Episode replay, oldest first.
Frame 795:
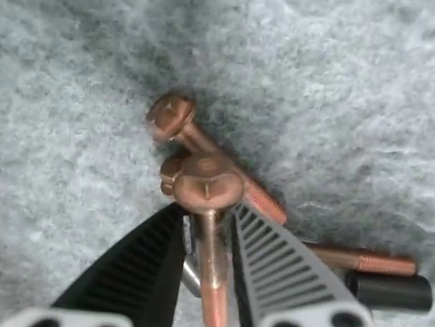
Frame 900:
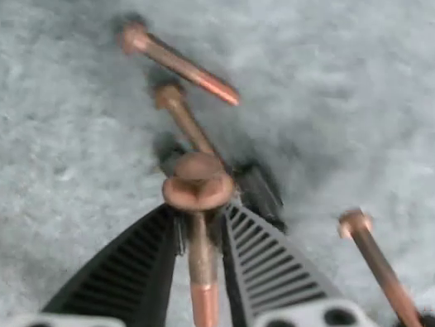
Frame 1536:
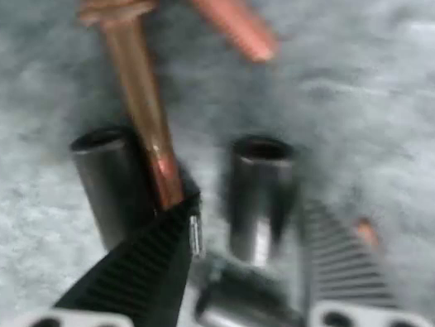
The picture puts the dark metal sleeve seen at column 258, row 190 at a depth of 107 mm.
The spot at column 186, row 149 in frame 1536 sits 114 mm from the camera.
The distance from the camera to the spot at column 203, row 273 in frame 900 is 126 mm.
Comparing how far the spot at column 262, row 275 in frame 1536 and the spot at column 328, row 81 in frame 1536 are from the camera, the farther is the spot at column 262, row 275 in frame 1536.
